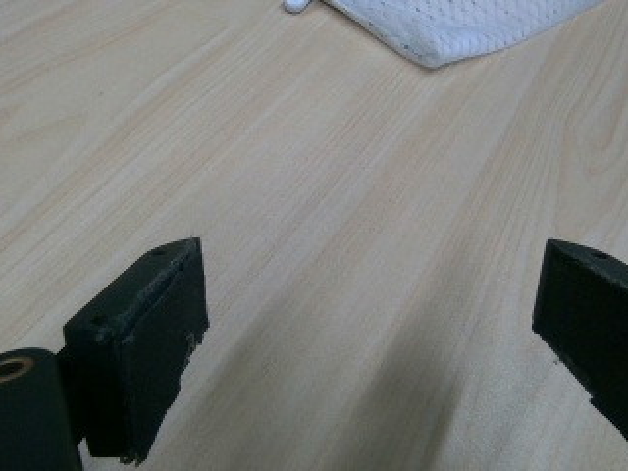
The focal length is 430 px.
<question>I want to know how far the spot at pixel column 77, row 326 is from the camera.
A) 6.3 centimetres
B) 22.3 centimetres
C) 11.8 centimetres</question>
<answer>A</answer>
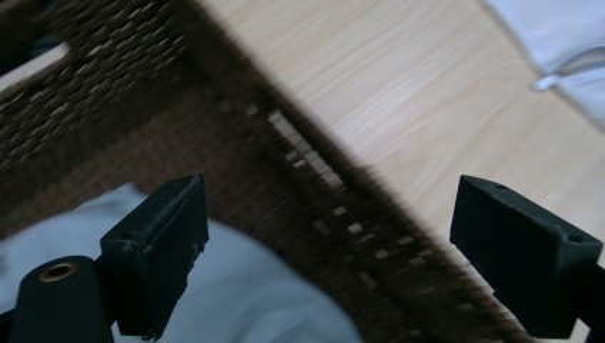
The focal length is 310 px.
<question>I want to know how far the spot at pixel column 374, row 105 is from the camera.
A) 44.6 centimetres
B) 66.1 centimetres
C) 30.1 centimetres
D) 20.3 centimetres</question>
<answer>C</answer>
